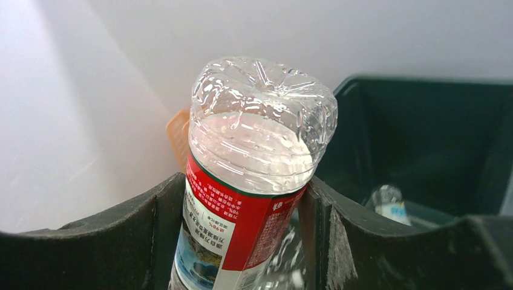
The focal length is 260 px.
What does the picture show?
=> A black gripper holds a clear plastic bottle with a red label near a dark green bin against a pale background.
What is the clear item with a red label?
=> A plastic bottle
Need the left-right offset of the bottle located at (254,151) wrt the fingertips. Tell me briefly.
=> Should be 0.7 cm right.
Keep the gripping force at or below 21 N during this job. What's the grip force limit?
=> The grip force limit is 21 N.
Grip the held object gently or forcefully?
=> Gently
